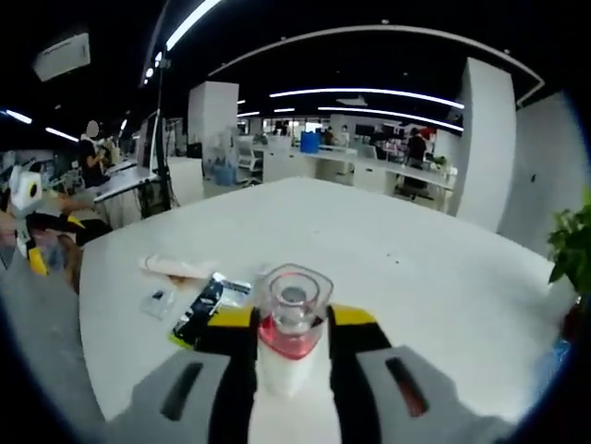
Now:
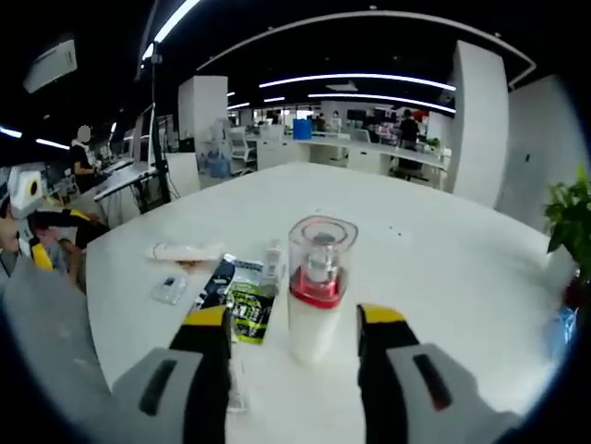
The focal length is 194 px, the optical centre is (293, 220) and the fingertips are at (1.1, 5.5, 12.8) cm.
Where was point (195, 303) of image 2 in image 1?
[180, 321]
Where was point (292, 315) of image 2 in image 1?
[264, 355]
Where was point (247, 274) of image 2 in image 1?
[235, 296]
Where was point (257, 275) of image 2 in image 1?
[244, 298]
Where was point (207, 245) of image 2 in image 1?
[198, 262]
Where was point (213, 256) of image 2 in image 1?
[203, 274]
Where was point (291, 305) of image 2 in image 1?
[262, 348]
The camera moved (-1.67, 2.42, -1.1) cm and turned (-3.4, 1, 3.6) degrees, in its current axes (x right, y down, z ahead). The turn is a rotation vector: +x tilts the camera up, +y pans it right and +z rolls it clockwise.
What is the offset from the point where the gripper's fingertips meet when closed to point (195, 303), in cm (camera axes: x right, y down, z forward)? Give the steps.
In image 1: (180, 321)
Lens distortion: too large to triangulate
Depth ≈ 24.1 cm
Right of the camera ≈ -14.5 cm
Down from the camera ≈ 12.3 cm
From the fingertips = (right, down, depth) − fingertips = (-14.5, 12.3, 24.1) − (1.1, 5.5, 12.8) = (-15.6, 6.8, 11.3) cm
Between the fingers? no
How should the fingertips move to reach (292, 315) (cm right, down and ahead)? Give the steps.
In image 1: (264, 355)
Lens distortion: too large to triangulate
Depth ≈ 13.7 cm
Right of the camera ≈ -0.1 cm
Down from the camera ≈ 7.3 cm
From the fingertips = (right, down, depth) − fingertips = (-0.1, 7.3, 13.7) − (1.1, 5.5, 12.8) = (-1.2, 1.8, 0.9) cm
Between the fingers? maybe
